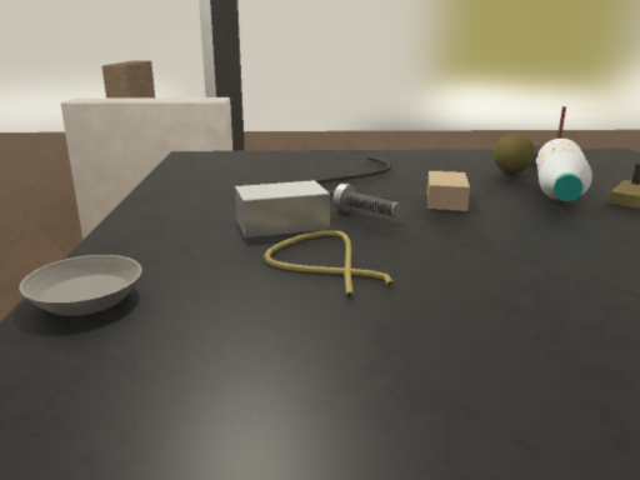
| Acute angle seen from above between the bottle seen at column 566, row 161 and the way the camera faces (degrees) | 19° |
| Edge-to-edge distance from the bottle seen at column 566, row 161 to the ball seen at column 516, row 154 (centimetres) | 1.0 cm |
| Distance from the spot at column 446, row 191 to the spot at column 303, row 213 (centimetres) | 17.8 cm |
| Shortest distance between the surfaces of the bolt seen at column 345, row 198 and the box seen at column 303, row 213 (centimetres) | 2.2 cm |
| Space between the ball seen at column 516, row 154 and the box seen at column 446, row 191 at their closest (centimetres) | 12.8 cm |
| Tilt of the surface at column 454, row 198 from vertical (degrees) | 0° |
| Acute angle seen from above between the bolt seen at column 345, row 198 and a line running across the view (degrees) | 40° |
